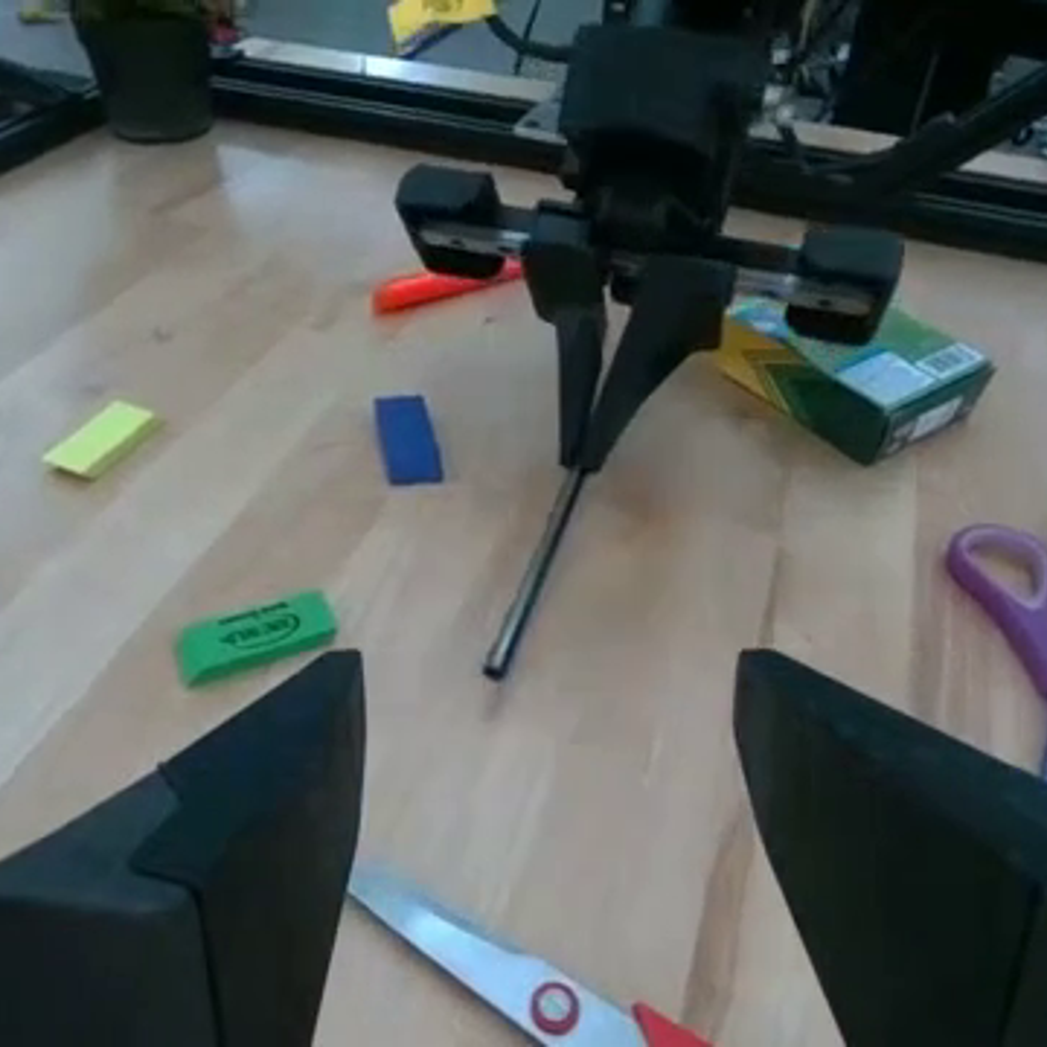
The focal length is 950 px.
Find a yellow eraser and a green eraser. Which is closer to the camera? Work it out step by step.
Yellow eraser: pixel (117, 431), depth ≈ 36.9 cm
Green eraser: pixel (239, 641), depth ≈ 29.1 cm
Depths: 29.1 < 36.9
Closer to the camera: green eraser
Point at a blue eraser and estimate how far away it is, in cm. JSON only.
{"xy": [408, 434], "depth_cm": 37.5}
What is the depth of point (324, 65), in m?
0.686
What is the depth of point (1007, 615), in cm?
30.9
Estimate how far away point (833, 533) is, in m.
0.347
